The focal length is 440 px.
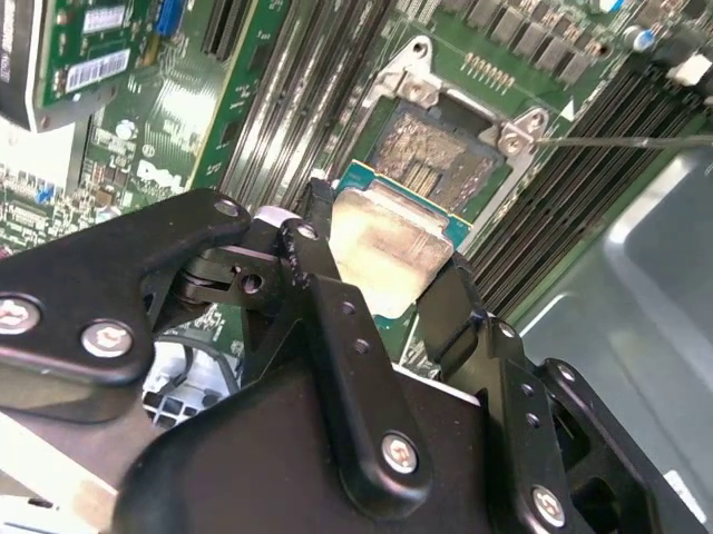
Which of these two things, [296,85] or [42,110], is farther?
[296,85]

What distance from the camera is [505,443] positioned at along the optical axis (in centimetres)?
7.7

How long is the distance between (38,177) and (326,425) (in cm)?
18.7

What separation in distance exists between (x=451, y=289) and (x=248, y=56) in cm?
10.1

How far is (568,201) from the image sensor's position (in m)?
0.198

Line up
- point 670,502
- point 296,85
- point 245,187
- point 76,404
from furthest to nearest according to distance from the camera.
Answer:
point 245,187 → point 296,85 → point 670,502 → point 76,404

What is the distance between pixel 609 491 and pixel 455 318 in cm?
5.7

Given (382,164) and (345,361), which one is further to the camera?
(382,164)

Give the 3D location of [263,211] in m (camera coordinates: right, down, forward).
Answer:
(-0.025, -0.015, 0.122)

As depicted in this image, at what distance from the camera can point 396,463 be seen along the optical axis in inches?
2.35

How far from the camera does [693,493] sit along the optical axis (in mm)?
134

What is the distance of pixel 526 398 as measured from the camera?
9.0cm

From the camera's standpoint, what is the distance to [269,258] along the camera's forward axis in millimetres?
106

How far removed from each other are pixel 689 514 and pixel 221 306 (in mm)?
207

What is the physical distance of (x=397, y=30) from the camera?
0.161m

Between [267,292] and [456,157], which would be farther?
[456,157]

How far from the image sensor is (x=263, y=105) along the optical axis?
174 millimetres

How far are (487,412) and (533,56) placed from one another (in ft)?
0.448

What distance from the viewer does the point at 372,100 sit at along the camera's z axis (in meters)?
0.175

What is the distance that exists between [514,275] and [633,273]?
0.169 ft

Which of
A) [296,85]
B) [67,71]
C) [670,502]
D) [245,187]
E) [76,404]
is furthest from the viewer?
[245,187]

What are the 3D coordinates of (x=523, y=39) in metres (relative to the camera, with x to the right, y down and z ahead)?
(0.060, -0.081, 0.157)

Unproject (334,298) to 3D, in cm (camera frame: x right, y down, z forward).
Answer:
(-0.4, 0.7, 8.7)
